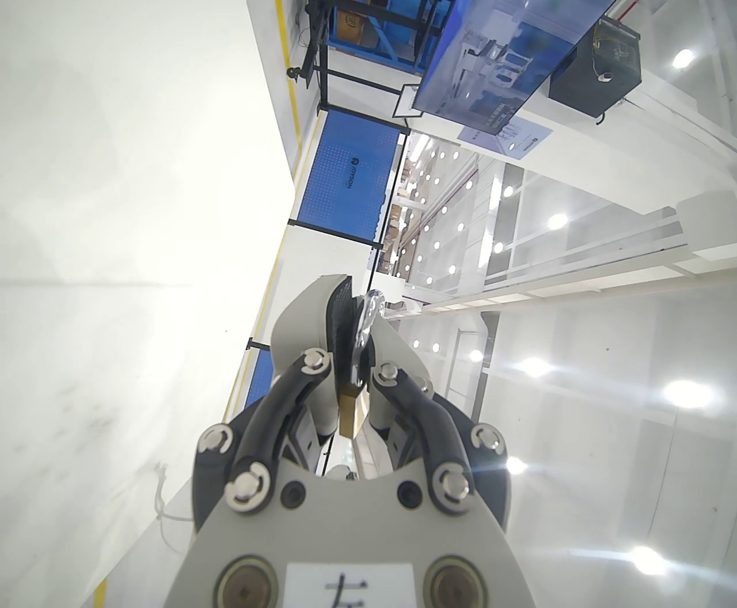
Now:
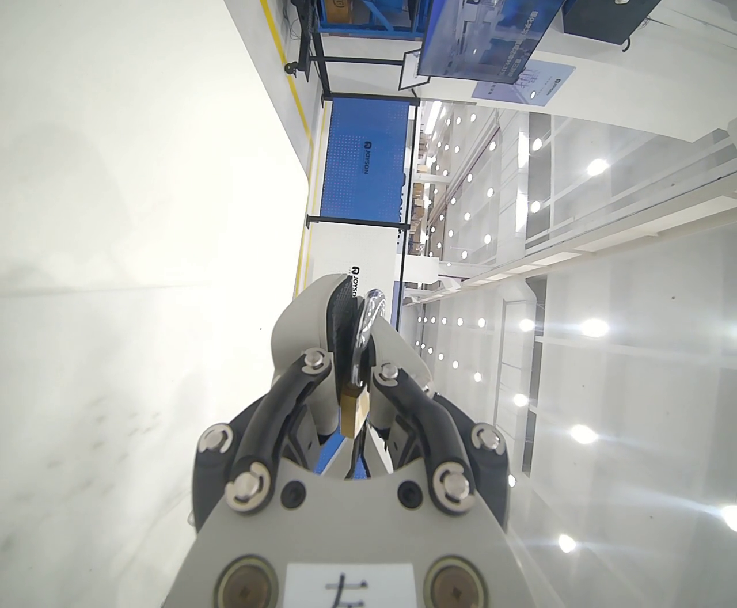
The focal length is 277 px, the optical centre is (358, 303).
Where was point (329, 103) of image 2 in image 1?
[324, 114]
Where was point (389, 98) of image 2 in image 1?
[382, 122]
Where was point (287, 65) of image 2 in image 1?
[289, 69]
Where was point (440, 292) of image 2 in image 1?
[402, 312]
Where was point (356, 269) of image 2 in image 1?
hidden
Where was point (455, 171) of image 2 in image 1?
[432, 201]
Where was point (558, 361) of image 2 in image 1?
[499, 393]
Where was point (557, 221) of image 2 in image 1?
[515, 264]
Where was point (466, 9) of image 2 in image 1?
[466, 59]
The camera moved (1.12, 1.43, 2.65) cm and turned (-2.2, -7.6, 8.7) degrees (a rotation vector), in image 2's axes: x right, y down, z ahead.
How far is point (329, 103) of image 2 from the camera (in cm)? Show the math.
Same point in image 1: (324, 114)
Lens distortion: small
Corrected for the turn = (324, 114) rotated by (2.2, 7.6, -8.7) degrees = (331, 106)
Disparity in y = 106 − 103 = 3 px, too small to triangulate
Depth by eye ≈ 318.4 cm
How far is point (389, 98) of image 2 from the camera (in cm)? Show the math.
Same point in image 1: (382, 122)
Lens distortion: small
Corrected for the turn = (382, 122) rotated by (2.2, 7.6, -8.7) degrees = (391, 99)
Disparity in x = 391 − 389 = 2 px, too small to triangulate
Depth by eye ≈ 312.5 cm
